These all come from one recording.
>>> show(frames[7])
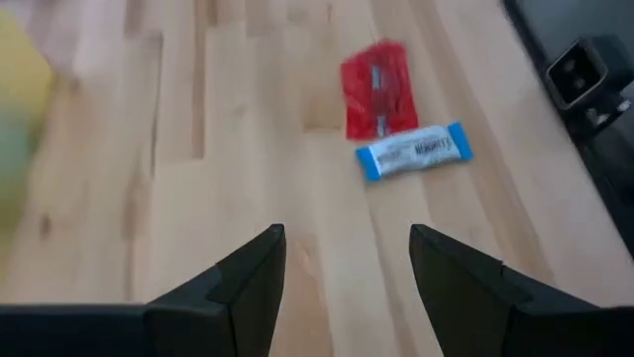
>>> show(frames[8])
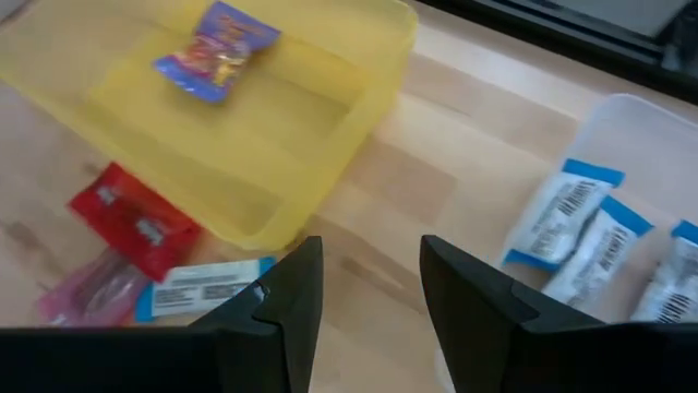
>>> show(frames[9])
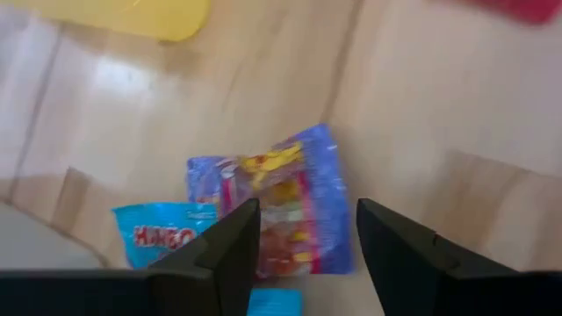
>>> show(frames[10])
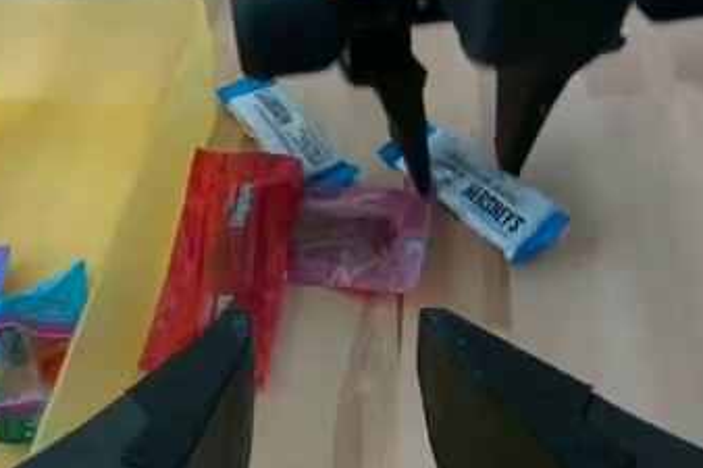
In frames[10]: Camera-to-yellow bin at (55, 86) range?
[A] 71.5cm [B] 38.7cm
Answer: B
